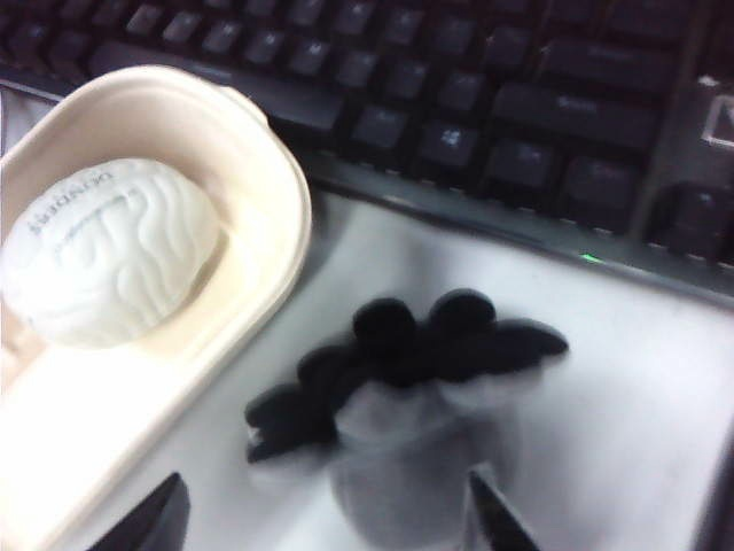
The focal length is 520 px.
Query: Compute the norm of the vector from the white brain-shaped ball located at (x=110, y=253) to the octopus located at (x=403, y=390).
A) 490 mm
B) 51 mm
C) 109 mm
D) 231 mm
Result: C)
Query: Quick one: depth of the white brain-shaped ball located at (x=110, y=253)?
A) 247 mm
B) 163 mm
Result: B)
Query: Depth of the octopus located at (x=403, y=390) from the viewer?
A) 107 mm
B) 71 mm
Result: A)
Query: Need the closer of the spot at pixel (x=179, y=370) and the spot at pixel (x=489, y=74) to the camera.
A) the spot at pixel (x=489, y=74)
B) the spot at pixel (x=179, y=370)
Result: A)
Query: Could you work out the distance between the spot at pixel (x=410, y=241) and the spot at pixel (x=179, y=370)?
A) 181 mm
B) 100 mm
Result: B)
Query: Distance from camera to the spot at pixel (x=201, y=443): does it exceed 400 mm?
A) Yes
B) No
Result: B)
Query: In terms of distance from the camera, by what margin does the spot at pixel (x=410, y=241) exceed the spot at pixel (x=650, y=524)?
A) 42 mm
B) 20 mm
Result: A)
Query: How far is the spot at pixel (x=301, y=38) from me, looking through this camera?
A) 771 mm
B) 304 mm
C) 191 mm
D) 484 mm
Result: C)
